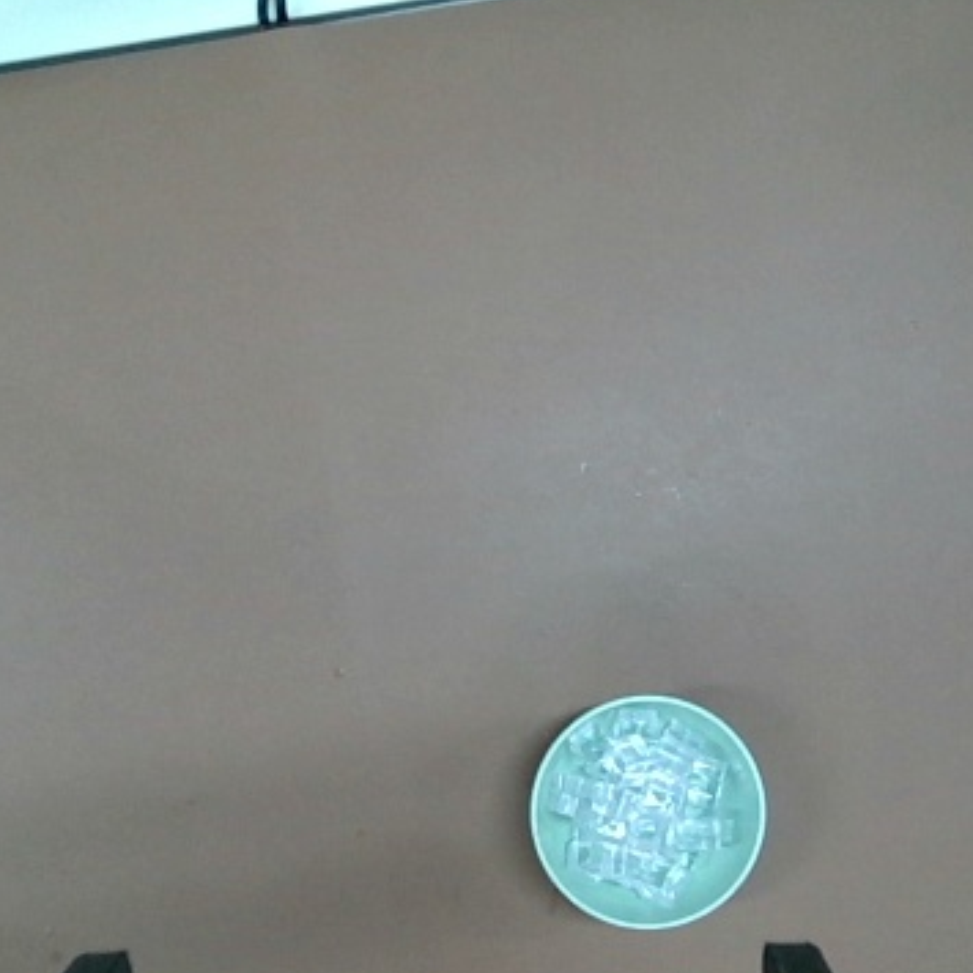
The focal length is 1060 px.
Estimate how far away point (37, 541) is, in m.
0.659
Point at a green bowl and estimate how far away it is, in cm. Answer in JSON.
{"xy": [719, 870], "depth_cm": 61.2}
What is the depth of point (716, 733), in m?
0.616
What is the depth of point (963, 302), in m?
0.655
